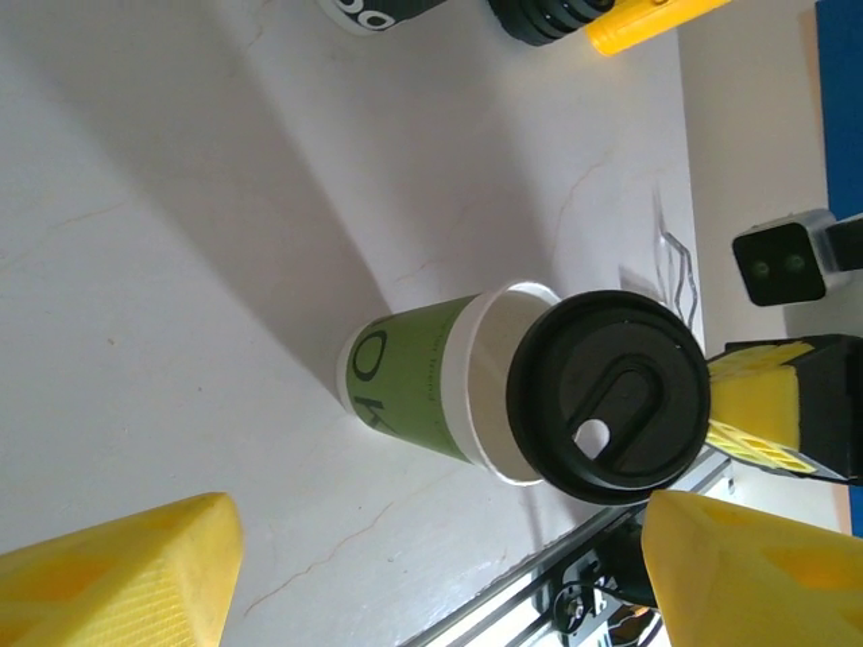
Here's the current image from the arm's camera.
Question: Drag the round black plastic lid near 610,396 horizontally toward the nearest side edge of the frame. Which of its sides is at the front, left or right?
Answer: Right

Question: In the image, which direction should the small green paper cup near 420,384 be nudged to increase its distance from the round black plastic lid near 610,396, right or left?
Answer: Left

